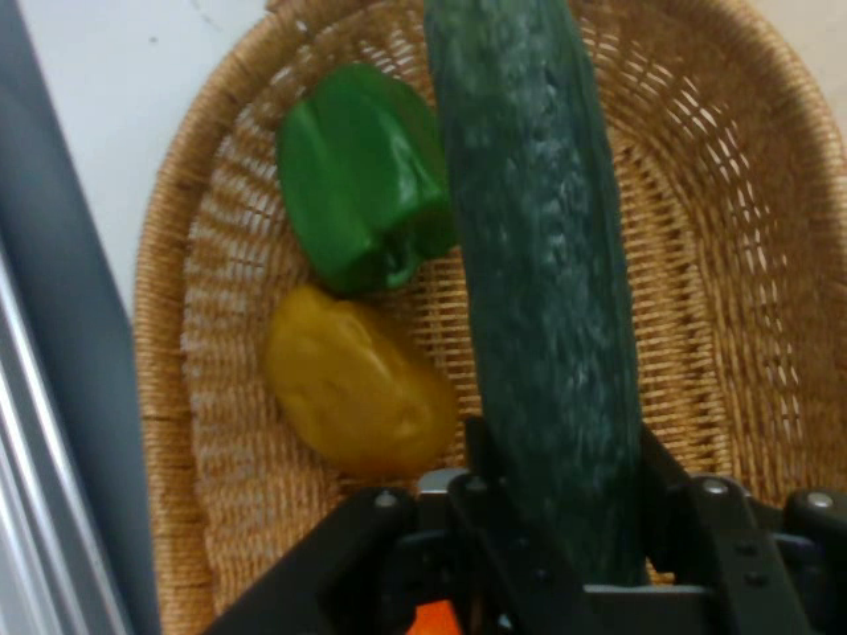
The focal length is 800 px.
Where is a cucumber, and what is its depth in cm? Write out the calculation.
Location: (534, 188)
Edge pixels: (470, 301), (624, 277)
Apparent size = sqrt((624 - 470)^2 + (301 - 277)^2) = 156 px
Real size: about 2.8 cm
Distance = focal length * real size / apparent size = 800 * 2.8 / 156 = 14.4 cm
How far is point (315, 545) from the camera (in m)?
0.12
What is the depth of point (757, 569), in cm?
10.3
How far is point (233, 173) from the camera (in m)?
0.34
